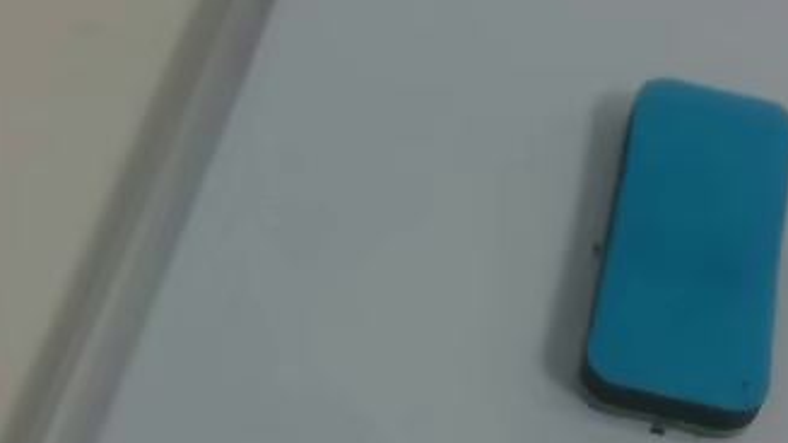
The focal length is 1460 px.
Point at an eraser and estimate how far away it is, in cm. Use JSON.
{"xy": [692, 254], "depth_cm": 39.4}
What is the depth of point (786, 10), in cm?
47.6
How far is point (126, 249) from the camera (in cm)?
41.6
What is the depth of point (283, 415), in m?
0.389
